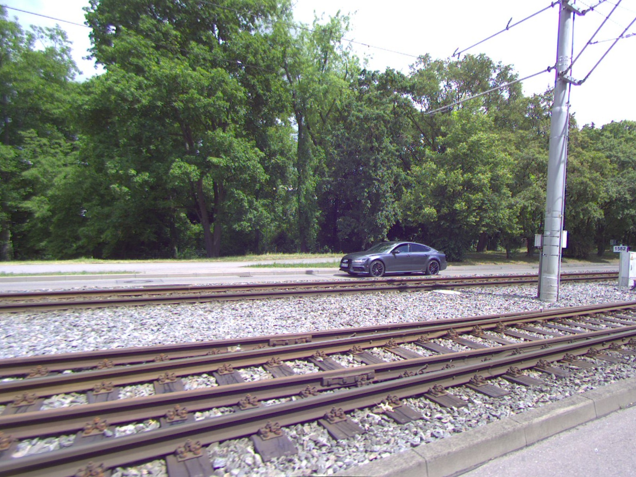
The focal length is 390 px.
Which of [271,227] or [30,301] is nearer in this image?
[30,301]

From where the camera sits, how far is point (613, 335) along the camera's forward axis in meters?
5.87

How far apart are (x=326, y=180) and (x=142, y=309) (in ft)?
79.7

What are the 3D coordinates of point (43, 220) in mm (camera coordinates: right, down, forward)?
(-20464, -1263, 30195)

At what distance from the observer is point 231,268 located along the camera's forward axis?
50.2 ft

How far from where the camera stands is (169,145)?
19863 mm

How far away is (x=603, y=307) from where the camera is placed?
8783mm

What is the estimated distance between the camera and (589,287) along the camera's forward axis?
11.2m

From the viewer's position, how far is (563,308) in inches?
307

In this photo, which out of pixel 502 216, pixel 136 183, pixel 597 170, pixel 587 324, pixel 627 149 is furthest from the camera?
pixel 627 149

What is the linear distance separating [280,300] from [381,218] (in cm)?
2058

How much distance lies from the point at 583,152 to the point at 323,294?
25.5 meters

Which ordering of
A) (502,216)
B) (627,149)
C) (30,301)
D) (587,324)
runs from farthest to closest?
(627,149) > (502,216) > (30,301) > (587,324)

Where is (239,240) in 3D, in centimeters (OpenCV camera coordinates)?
(-852, 18, 4274)

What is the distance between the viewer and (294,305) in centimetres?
814

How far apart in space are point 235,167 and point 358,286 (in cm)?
1202

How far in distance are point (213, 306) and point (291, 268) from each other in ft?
28.1

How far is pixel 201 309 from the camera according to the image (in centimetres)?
756

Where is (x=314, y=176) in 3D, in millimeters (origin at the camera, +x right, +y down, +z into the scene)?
(-271, -4770, 31404)

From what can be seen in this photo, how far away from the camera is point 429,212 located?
21975mm

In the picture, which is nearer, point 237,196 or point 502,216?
point 237,196

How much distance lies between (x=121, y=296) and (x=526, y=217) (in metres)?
25.0

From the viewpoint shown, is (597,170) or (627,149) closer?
(597,170)
